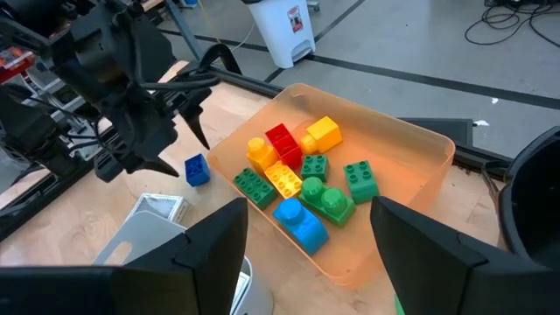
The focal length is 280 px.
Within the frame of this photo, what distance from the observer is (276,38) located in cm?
204.5

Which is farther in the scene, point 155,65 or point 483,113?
point 483,113

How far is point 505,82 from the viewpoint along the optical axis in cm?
149.4

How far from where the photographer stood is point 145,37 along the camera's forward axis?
0.890 ft

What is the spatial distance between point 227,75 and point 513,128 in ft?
4.53

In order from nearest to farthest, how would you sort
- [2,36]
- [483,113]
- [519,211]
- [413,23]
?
[519,211] < [2,36] < [483,113] < [413,23]

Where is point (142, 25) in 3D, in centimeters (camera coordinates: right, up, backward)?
(-13.4, 12.8, -26.9)

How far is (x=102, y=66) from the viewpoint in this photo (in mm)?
262

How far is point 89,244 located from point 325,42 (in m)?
2.29

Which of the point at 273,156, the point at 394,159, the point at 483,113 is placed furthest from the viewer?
the point at 483,113

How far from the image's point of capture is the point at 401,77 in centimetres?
177.3

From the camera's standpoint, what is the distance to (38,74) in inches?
66.91

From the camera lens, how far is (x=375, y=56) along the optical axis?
199.5 centimetres

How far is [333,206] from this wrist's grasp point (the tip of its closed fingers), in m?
0.21

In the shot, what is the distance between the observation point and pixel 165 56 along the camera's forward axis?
0.29 metres

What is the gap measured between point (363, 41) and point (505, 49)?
35.36 inches

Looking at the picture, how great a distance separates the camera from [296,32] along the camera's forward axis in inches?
82.36

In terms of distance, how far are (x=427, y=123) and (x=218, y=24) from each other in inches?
125.97

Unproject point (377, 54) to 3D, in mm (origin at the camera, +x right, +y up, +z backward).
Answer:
(685, 745, -2003)

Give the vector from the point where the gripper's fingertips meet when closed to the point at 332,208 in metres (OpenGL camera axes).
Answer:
(0.047, -0.036, -0.205)

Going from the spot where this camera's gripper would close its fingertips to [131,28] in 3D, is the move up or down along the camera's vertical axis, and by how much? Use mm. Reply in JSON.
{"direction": "up", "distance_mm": 140}

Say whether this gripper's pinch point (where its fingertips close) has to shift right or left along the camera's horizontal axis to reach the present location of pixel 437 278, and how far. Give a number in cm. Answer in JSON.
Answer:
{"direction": "right", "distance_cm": 2.7}

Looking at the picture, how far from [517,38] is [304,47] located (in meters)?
1.35

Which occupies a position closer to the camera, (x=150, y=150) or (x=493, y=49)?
(x=150, y=150)

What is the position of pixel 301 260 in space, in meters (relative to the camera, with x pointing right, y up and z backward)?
(0.023, -0.115, -0.322)

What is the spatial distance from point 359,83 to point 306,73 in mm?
444

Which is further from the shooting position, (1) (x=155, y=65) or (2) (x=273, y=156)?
(2) (x=273, y=156)
